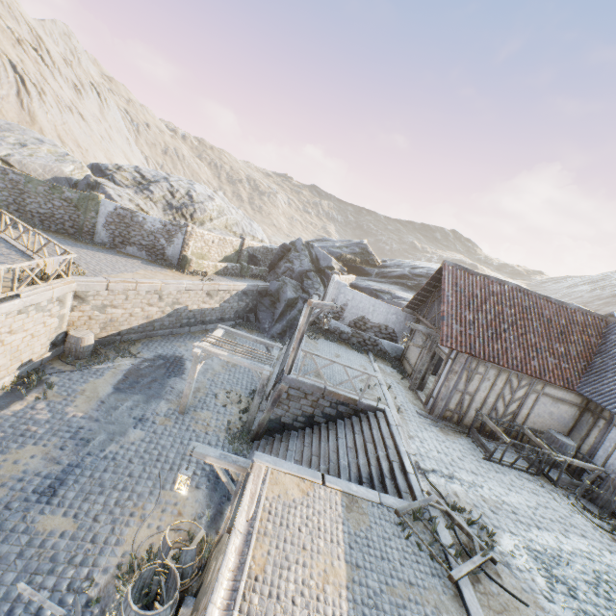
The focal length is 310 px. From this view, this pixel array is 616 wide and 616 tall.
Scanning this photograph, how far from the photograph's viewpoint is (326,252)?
104 ft

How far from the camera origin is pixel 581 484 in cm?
991

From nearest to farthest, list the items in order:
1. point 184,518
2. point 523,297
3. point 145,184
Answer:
point 184,518 → point 523,297 → point 145,184

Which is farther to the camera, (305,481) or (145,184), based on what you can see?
(145,184)

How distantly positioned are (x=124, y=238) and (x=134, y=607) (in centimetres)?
2073

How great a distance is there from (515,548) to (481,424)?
504 centimetres

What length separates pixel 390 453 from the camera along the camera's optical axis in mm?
9266

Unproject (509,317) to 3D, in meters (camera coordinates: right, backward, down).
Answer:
(8.37, -12.79, 0.38)

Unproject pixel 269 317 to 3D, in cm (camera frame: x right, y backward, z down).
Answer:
(-319, -2517, 75)

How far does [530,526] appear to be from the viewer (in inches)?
313

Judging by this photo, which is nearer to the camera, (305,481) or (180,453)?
(305,481)

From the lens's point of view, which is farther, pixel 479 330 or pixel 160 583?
pixel 479 330

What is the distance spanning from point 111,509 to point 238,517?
5076mm

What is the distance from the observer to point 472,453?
1057cm

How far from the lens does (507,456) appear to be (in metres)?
11.0

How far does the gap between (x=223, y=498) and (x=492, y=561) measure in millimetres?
7229

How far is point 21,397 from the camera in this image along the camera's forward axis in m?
10.7

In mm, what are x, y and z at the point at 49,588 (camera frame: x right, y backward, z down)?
(-5300, -6316, 5754)

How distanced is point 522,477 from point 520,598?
530 centimetres

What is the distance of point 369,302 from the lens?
709 inches

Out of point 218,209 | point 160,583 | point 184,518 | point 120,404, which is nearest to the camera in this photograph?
point 160,583

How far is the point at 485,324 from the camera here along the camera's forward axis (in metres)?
12.3

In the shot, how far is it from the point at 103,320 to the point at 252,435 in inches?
374
